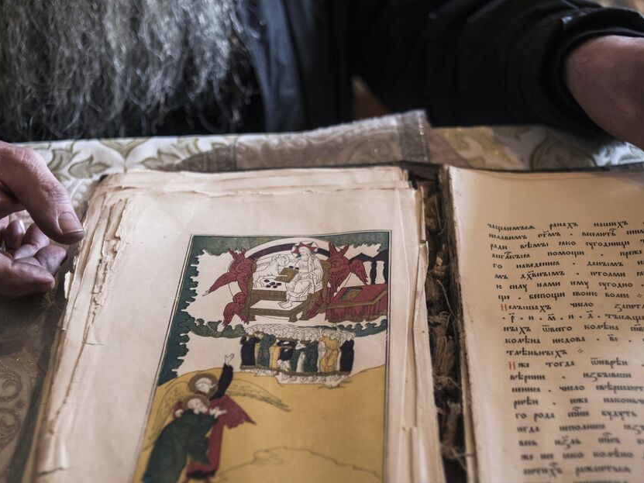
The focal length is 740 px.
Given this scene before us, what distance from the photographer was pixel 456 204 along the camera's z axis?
1.85 feet

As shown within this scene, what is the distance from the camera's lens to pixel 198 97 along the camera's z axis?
986mm

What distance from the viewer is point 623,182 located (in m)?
0.58

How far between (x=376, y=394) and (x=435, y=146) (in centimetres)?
30

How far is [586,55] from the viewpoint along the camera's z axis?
698 millimetres

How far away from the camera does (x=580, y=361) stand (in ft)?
1.47

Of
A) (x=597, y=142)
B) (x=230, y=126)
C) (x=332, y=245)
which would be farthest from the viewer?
(x=230, y=126)

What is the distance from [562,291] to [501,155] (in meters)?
0.21

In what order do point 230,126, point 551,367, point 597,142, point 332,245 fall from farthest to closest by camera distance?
point 230,126
point 597,142
point 332,245
point 551,367

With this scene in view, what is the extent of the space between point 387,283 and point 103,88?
0.55 m

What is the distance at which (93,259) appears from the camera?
54cm

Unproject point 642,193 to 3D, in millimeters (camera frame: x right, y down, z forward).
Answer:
(247, -37, 570)

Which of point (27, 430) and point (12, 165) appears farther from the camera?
point (12, 165)

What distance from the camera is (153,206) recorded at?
59cm

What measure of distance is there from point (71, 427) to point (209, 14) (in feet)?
2.05

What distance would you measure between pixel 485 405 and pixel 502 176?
23cm

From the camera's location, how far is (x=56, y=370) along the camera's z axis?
46 cm

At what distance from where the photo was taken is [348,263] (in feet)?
1.71

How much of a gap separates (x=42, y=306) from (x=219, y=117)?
0.52 meters

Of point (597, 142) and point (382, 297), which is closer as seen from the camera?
point (382, 297)

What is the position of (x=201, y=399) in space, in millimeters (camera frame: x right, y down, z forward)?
(-72, 95, 440)

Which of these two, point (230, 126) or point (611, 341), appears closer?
point (611, 341)

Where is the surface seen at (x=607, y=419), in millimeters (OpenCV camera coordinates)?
(164, 102, 418)
